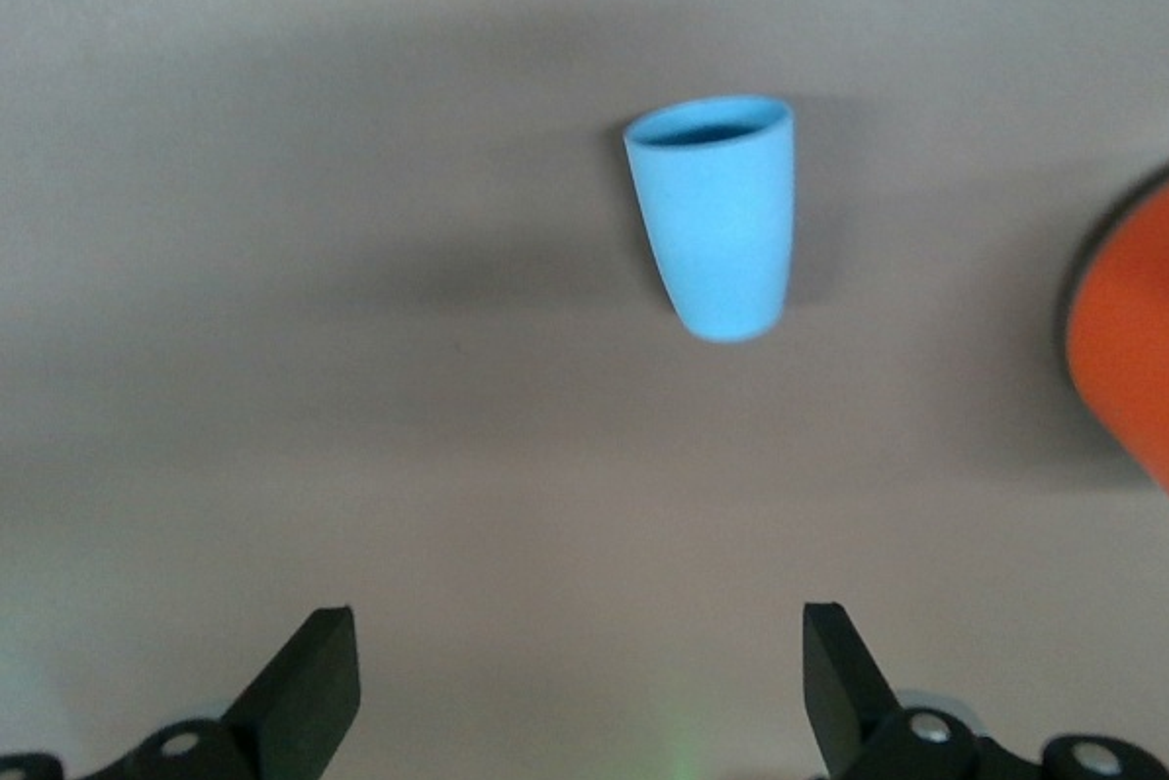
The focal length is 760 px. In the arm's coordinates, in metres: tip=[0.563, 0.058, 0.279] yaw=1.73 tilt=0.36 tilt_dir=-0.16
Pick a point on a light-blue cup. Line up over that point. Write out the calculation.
Light-blue cup: pixel (711, 159)
Spot straight below the gripper: (659, 255)
Error right in the picture ≈ 0.024 m
Error up in the picture ≈ 0.052 m
Picture right, in the arm's axes = (cos(yaw), sin(yaw)) = (cos(1.73), sin(1.73)) = (-0.159, 0.987)
Picture up, in the arm's axes = (-sin(yaw), cos(yaw)) = (-0.987, -0.159)
Move = error right × picture right + error up × picture up = 0.024 × (-0.159, 0.987) + 0.052 × (-0.987, -0.159) = (-0.055, 0.015) m
Goal = tip + move = (0.563, 0.058) + (-0.055, 0.015) = (0.508, 0.073) m
Length of the move = √((-0.055)² + 0.015²) = 0.057 m
Lined up before moving (within 0.02 m)? 0.057 ≥ 0.02, so no
